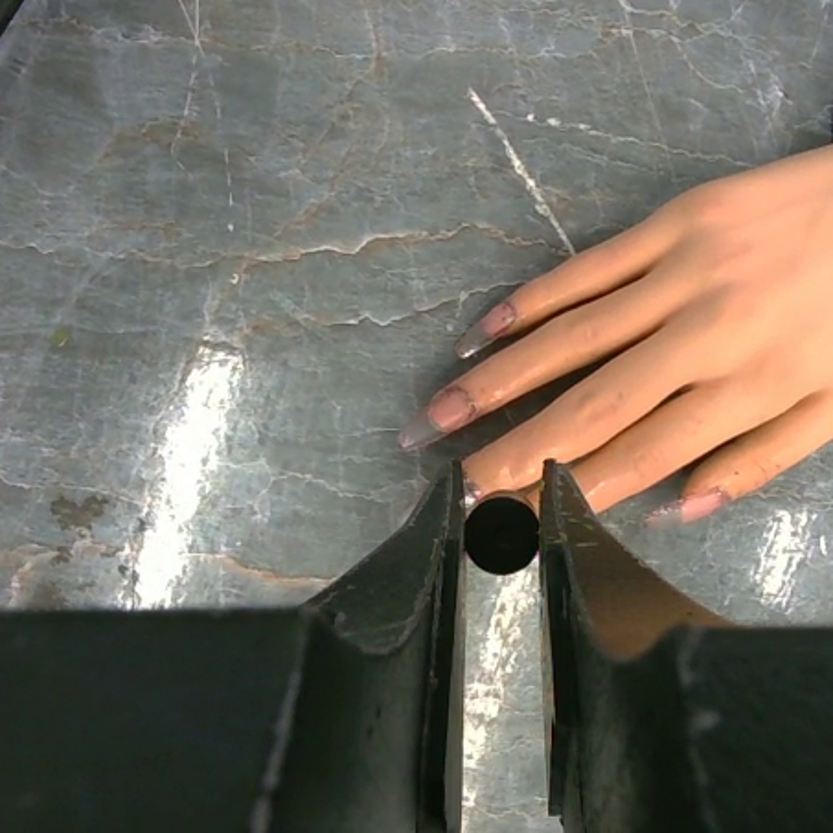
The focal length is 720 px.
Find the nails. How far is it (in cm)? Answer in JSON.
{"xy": [451, 409], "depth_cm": 20.0}
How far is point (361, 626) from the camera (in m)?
0.075
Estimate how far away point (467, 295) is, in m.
0.213
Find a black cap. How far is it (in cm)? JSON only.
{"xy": [502, 537], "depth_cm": 15.2}
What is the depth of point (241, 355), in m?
0.199
